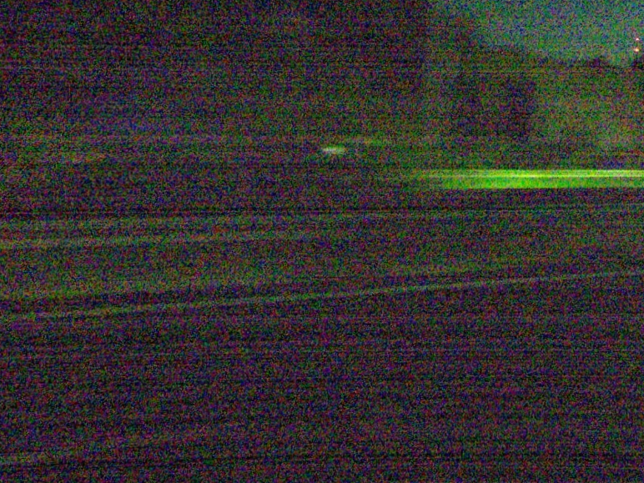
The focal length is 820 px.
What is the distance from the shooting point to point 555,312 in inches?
304

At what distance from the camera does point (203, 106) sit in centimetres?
3464

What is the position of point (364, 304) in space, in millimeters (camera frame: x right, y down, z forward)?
(443, 611, 8443)

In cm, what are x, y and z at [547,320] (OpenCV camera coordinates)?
(204, 71, 737)

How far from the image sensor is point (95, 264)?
9.64 meters

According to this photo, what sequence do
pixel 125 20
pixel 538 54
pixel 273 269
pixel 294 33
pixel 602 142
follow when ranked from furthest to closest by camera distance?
pixel 538 54 > pixel 602 142 > pixel 294 33 > pixel 125 20 > pixel 273 269

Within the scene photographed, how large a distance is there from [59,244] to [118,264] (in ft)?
2.88

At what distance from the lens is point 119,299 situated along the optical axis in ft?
29.4

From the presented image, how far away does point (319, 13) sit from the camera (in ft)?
124

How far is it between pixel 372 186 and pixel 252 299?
337cm

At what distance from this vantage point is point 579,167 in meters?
34.7

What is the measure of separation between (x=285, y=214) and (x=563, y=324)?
4726 millimetres

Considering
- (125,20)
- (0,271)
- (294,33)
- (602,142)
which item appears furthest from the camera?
(602,142)

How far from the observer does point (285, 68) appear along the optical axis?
34.0 m

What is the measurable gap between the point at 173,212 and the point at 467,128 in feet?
98.6

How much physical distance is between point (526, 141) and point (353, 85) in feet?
26.2

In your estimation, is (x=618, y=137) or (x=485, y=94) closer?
(x=485, y=94)

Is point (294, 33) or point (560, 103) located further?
point (560, 103)

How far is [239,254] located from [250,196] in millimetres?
884

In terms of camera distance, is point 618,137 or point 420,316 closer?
point 420,316

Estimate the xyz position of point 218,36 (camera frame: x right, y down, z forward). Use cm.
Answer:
(-407, -801, 3446)

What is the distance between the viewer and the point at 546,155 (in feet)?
131

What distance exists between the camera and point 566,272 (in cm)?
1054
